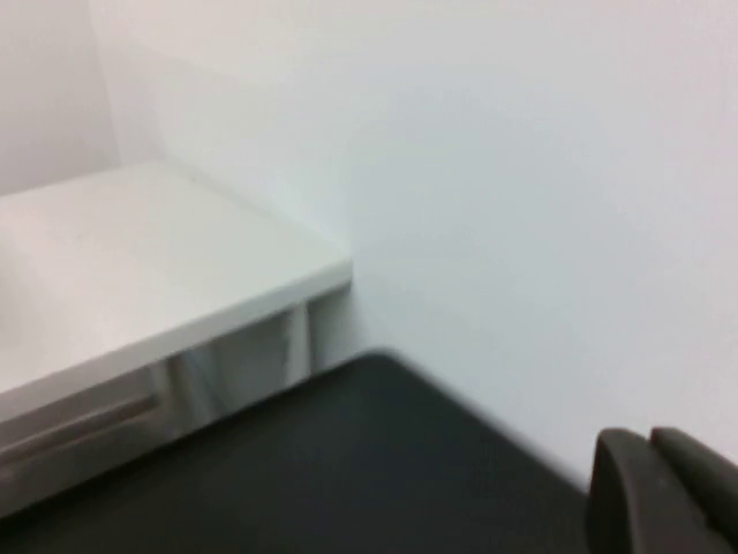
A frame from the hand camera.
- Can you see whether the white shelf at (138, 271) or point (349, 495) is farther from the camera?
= white shelf at (138, 271)
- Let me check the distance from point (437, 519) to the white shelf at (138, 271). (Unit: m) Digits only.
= 0.423
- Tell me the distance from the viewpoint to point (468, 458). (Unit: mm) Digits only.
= 658
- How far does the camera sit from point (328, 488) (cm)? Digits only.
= 62.5
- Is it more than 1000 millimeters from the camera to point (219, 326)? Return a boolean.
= false
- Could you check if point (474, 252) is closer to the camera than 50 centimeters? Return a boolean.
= false
